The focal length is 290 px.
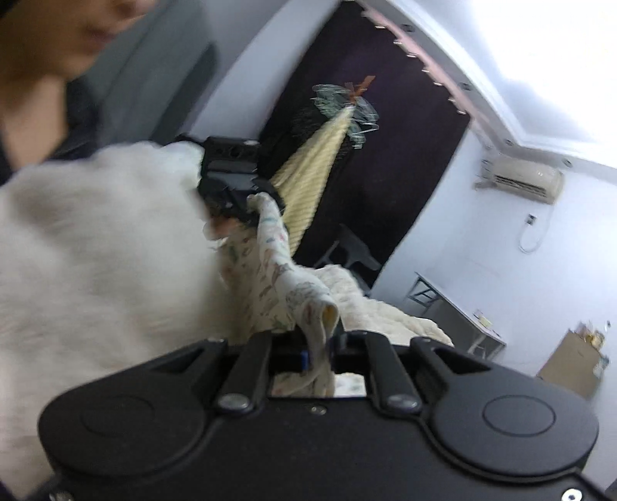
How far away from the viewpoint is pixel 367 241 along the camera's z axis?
261.1 centimetres

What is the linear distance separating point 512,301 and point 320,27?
294.5 centimetres

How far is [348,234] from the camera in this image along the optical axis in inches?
78.58

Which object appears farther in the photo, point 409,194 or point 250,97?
point 409,194

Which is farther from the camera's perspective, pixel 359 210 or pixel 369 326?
pixel 359 210

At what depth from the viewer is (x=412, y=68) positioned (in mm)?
2146

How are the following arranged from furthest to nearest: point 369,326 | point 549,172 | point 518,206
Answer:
point 518,206 > point 549,172 > point 369,326

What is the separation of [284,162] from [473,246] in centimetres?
211.3

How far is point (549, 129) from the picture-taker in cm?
187.3

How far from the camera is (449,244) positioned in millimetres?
2993

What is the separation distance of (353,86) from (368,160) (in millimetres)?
663

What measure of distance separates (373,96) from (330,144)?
0.913 meters

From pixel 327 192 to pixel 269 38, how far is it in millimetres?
1552

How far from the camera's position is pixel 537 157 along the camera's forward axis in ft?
7.209

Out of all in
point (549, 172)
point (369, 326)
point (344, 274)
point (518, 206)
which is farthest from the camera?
point (518, 206)

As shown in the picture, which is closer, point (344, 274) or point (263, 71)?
point (344, 274)

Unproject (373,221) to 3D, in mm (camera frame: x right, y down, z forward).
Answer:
(500, -286, 2558)

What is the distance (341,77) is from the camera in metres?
2.058

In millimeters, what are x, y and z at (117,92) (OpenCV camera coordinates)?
(-558, -446, 555)

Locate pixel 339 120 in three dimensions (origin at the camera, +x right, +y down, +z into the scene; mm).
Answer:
(130, -830, 1650)

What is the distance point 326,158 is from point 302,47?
1.300 metres

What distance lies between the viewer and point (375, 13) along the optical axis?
1836 millimetres

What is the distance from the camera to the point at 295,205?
1730mm
